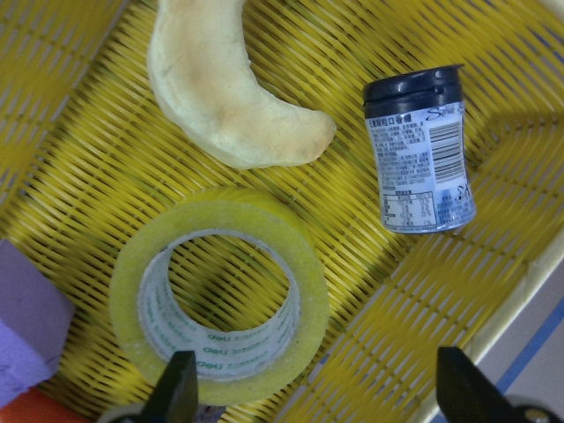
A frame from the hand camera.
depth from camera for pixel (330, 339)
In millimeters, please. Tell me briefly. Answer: 265 millimetres.
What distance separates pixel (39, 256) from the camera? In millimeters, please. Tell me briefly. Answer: Looks like 237 millimetres.
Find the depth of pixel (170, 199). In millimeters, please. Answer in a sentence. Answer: Its depth is about 243 millimetres.
